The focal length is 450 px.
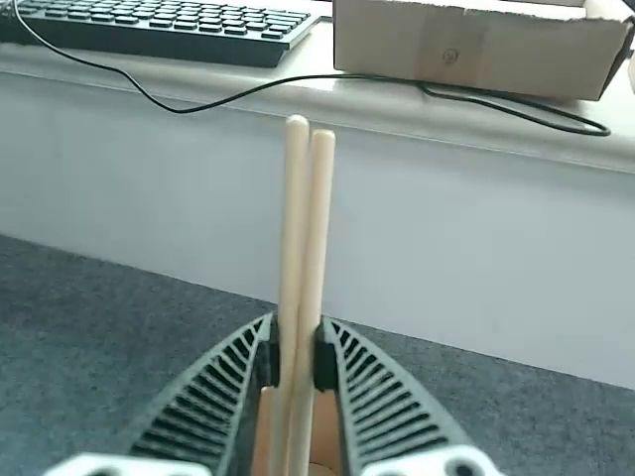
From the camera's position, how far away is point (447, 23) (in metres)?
0.290

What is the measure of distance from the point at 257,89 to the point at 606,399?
0.424 metres

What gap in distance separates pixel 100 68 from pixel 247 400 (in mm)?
377

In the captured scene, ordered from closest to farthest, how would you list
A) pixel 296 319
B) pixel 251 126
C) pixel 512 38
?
pixel 296 319, pixel 512 38, pixel 251 126

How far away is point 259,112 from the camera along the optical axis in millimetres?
360

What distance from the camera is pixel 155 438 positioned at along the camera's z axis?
0.082m

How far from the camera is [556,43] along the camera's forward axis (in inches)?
10.95

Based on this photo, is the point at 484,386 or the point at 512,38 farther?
the point at 484,386

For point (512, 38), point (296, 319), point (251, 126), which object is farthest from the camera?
point (251, 126)

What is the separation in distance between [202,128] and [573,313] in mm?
376

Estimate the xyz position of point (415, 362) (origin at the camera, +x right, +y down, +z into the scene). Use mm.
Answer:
(88, 128, 461)

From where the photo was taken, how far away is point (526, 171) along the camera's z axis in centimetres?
34.1

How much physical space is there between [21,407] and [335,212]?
0.348m

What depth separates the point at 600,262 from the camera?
37.2 centimetres

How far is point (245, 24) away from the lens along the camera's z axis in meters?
0.381

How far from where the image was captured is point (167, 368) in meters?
0.454

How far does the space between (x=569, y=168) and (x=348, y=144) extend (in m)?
0.167

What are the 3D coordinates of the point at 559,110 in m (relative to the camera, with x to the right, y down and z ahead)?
(0.149, -0.083, 0.293)

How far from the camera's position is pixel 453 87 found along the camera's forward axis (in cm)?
32.0

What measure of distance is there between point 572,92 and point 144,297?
476 millimetres

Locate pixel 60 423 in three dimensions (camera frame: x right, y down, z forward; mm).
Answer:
(-245, 169, 407)

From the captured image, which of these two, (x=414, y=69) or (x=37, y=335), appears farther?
(x=37, y=335)

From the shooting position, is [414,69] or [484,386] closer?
[414,69]
